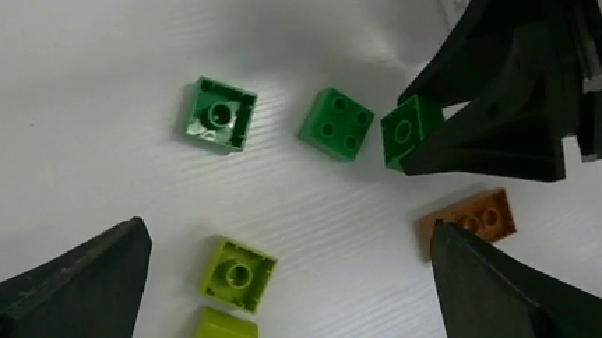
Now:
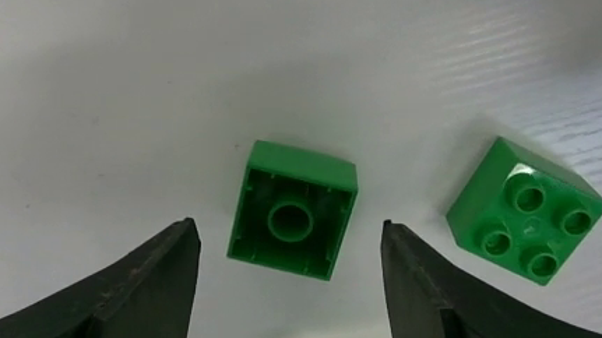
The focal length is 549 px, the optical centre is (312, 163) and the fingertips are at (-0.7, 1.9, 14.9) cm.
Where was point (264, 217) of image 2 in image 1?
[207, 109]
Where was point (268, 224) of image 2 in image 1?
[211, 113]
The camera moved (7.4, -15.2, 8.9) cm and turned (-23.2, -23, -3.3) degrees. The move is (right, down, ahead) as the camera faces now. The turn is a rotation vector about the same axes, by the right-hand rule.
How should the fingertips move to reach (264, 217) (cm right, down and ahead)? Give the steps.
In image 1: (207, 109)
Lens distortion: small
Corrected for the turn = (207, 109) rotated by (23.2, 23, 3.3) degrees = (446, -144)
Disparity in y = -144 - 217 = -361 px
Pixels from centre = -144 - 163 = -307 px
Depth = (focal length * move down - pixels from centre * move ahead) / disparity = (549 * (-15.2) - (-307) * 8.9) / (-361) = (-8344.8 - (-2732.3)) / (-361) = -5612.5 / (-361) = 15.5 cm
Right of the camera = (x - centre x) * depth / focal length = (264 - 312) * 15.5 / 549 = -1.4 cm
Down from the camera = (y - centre y) * depth / focal length = (217 - 163) * 15.5 / 549 = 1.5 cm
Offset = (right, down, depth) - fingertips = (-1.4, 1.5, 15.5) - (-0.7, 1.9, 14.9) = (-0.7, -0.4, 0.6) cm
Is that point where the fingertips would close? maybe
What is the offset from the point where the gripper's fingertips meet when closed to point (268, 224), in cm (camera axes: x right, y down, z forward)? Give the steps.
In image 1: (211, 113)
Lens distortion: small
Corrected for the turn = (211, 113) rotated by (23.2, 23, 3.3) degrees = (450, -139)
Disparity in y = -139 - 224 = -363 px
Pixels from centre = -139 - 163 = -302 px
Depth = (focal length * move down - pixels from centre * move ahead) / disparity = (549 * (-15.2) - (-302) * 8.9) / (-363) = (-8344.8 - (-2687.8)) / (-363) = -5657 / (-363) = 15.6 cm
Right of the camera = (x - centre x) * depth / focal length = (268 - 312) * 15.6 / 549 = -1.3 cm
Down from the camera = (y - centre y) * depth / focal length = (224 - 163) * 15.6 / 549 = 1.7 cm
Offset = (right, down, depth) - fingertips = (-1.3, 1.7, 15.6) - (-0.7, 1.9, 14.9) = (-0.6, -0.2, 0.7) cm
Is that point where the fingertips would close? maybe
